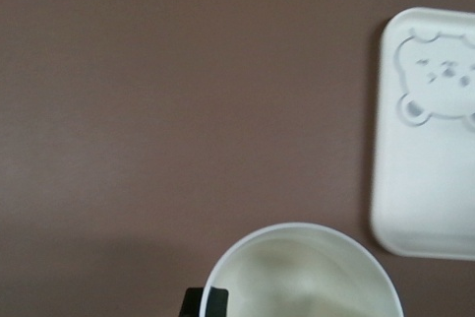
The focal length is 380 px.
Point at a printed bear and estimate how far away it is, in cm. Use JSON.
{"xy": [449, 75], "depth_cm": 34.9}
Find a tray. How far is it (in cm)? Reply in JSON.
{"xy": [456, 175], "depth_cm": 34.4}
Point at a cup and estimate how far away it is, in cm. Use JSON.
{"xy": [301, 282], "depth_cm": 18.9}
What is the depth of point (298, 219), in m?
0.339
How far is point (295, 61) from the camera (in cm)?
34.5
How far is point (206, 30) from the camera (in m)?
0.342
